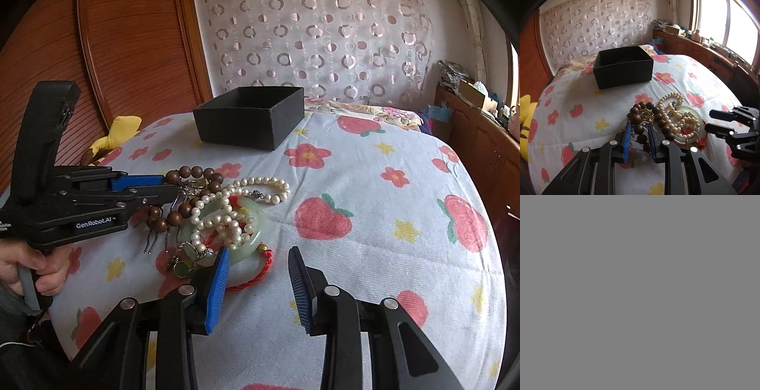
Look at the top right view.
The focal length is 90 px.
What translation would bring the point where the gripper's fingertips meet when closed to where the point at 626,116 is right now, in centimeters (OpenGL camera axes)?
(-2.3, 1.0, -2.7)

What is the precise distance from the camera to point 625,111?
0.165 meters

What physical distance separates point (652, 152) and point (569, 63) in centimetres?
131.6

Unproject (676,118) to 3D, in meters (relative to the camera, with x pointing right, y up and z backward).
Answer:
(0.065, -0.030, -0.154)

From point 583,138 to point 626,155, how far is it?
0.098 meters

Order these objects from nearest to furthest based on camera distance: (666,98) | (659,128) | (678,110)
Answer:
(659,128), (678,110), (666,98)

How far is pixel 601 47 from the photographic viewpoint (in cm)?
158.8

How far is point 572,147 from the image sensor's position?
11.2 cm

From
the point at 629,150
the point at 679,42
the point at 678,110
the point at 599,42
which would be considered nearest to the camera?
the point at 629,150

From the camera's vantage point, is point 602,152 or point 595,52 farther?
point 595,52

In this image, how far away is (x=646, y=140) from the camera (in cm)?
11.6

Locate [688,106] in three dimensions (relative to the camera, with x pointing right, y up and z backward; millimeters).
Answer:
(102, -8, -174)

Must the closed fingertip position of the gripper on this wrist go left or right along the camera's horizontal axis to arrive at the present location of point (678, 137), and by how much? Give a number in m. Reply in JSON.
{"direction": "right", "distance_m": 0.061}

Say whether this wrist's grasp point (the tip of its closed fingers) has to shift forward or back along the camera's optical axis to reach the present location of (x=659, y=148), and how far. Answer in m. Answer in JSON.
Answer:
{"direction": "back", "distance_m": 0.058}

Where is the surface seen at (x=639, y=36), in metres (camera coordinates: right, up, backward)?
(-0.019, 1.462, -1.679)

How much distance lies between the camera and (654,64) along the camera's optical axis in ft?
0.940

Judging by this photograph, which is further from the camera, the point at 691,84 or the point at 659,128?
the point at 691,84

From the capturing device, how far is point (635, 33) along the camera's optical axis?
161.1 cm

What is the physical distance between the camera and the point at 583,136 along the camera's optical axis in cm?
12.7

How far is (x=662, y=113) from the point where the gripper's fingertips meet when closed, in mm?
47

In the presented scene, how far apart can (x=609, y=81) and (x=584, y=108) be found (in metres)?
0.079

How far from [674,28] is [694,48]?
0.602 m

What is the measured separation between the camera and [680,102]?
0.576ft

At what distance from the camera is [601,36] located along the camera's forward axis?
4.582 feet

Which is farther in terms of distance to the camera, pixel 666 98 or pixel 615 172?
pixel 666 98

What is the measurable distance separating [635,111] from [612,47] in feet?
6.700

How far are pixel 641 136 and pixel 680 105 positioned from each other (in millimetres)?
109
